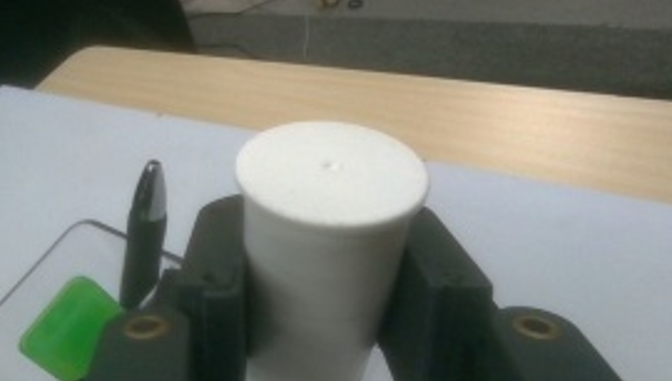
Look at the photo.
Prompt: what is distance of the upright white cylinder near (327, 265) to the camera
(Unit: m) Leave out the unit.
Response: 0.077

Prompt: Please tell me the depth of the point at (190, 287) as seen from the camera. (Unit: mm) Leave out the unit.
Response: 73

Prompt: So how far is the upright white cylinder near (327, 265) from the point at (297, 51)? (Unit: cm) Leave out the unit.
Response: 167.6

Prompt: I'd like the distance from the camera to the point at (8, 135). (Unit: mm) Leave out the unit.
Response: 403

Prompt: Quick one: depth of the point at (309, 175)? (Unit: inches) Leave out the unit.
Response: 3.2

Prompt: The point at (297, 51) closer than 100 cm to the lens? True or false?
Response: False.

